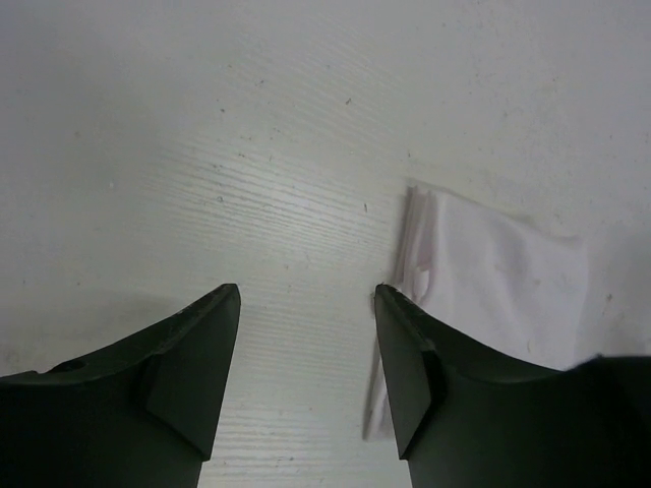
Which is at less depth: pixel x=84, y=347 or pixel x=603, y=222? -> Pixel x=84, y=347
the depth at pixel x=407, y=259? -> 25.3 cm
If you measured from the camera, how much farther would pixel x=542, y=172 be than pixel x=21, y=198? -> 17.1 cm
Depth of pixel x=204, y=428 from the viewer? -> 11.1 cm
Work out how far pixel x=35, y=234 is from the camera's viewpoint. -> 16.4 cm
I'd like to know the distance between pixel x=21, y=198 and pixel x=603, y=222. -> 45.5 cm
